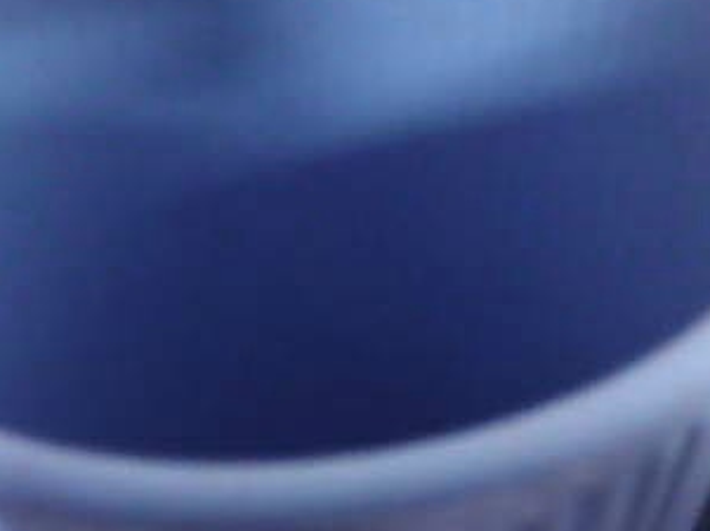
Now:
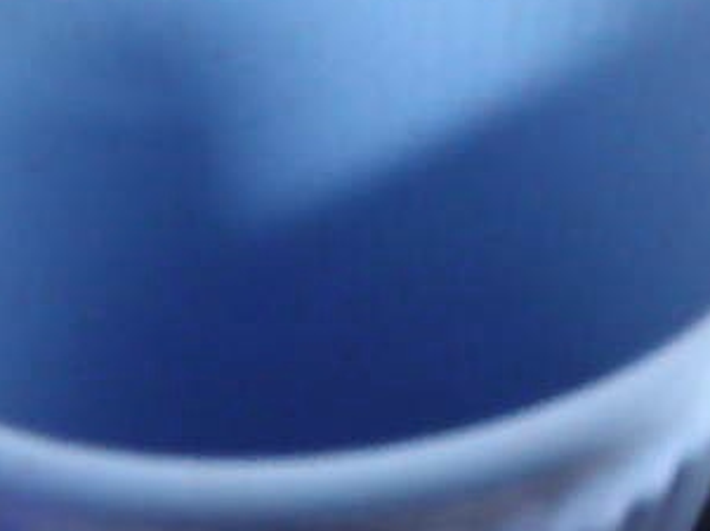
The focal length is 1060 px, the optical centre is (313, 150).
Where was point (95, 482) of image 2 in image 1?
on the gripper
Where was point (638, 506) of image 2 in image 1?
on the gripper
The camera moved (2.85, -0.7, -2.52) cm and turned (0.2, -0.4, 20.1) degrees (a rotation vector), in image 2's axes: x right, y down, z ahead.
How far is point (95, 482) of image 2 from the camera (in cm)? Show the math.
Same point in image 1: it moves with the camera, so can't triangulate
Estimated depth ≈ 5.3 cm
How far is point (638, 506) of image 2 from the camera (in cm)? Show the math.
Same point in image 1: it moves with the camera, so can't triangulate
Estimated depth ≈ 6.3 cm
